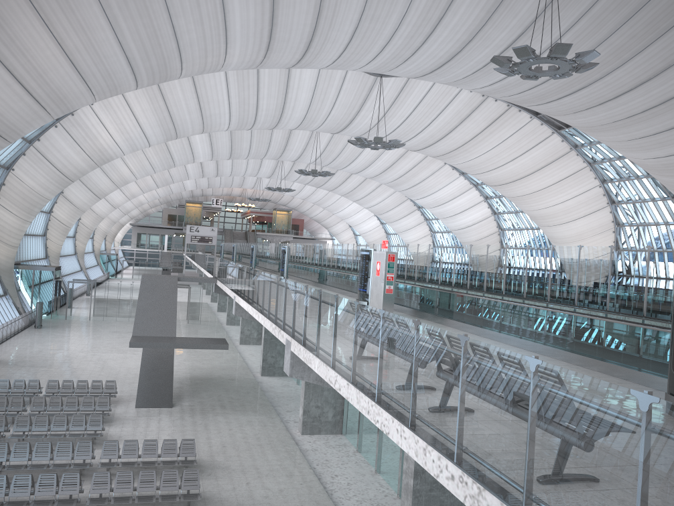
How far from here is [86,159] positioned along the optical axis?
138 ft

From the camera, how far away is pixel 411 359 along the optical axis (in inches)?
231

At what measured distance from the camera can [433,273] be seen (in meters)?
20.0

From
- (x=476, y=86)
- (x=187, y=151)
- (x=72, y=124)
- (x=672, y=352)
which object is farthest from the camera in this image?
(x=187, y=151)

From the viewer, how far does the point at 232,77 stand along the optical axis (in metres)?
39.9

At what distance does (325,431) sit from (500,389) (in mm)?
18745

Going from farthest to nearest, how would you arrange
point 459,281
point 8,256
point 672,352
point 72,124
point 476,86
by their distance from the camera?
point 8,256, point 72,124, point 476,86, point 459,281, point 672,352

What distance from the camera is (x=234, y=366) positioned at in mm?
33078

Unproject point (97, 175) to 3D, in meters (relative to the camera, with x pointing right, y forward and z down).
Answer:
(-23.28, 57.68, -7.49)

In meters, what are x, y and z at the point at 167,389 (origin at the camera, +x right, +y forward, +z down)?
(-7.12, 25.02, 5.76)

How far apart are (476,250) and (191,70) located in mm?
18176

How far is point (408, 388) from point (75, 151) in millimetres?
40268

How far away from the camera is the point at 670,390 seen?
716 cm

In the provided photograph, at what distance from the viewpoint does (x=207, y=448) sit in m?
19.4

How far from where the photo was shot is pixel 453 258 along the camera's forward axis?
61.3 feet

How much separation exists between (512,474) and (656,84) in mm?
32119

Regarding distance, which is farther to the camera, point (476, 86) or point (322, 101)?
point (322, 101)

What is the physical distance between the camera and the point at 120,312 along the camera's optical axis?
47890 millimetres

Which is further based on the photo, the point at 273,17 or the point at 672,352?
the point at 273,17

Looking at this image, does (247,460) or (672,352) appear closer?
(672,352)

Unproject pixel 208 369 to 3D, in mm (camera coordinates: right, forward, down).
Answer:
(-6881, 31702, 6220)

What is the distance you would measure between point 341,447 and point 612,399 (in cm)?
1859

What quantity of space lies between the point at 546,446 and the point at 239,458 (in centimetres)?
1642
